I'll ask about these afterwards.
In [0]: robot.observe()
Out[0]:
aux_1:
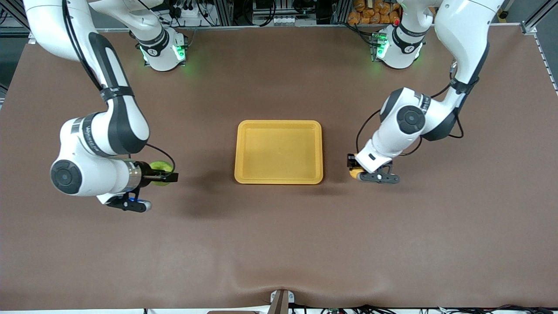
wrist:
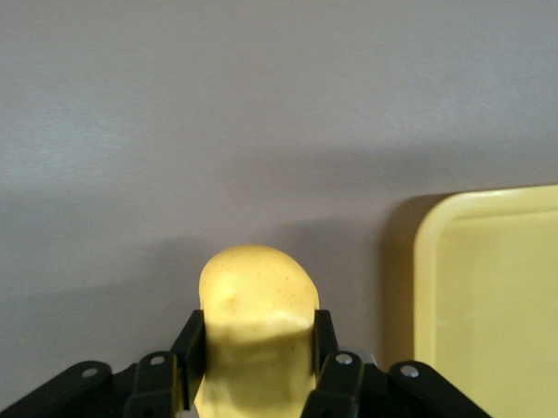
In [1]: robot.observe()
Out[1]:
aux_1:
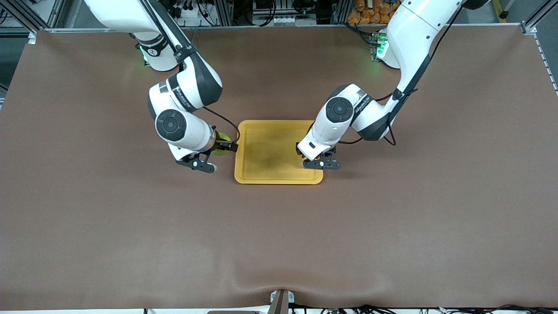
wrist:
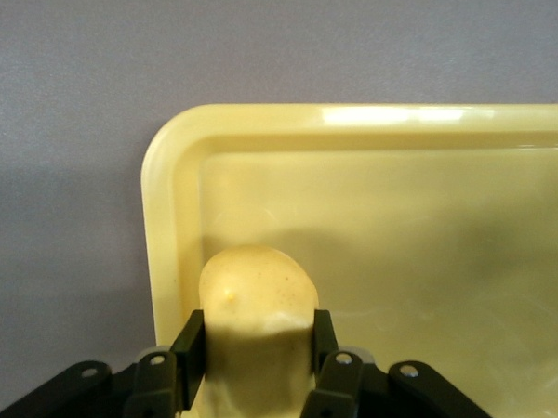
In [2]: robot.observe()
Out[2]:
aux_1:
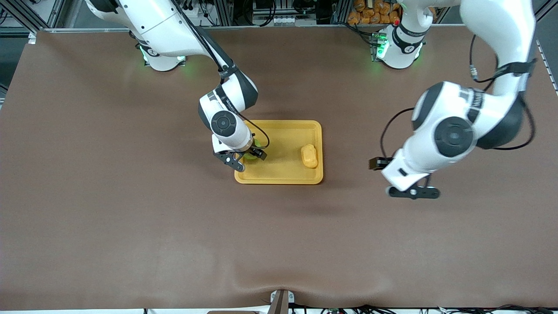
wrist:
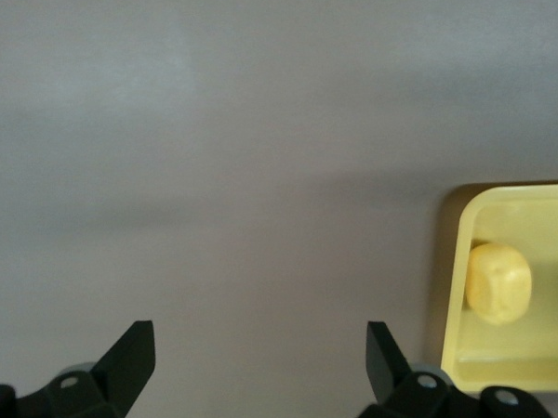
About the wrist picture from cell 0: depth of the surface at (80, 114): 228 mm
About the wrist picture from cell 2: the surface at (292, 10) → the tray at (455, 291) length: 338 mm
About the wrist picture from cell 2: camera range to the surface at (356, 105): 358 mm
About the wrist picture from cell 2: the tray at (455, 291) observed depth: 397 mm
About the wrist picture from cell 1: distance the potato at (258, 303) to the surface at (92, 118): 138 mm
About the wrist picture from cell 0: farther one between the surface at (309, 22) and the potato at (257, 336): The surface at (309, 22)
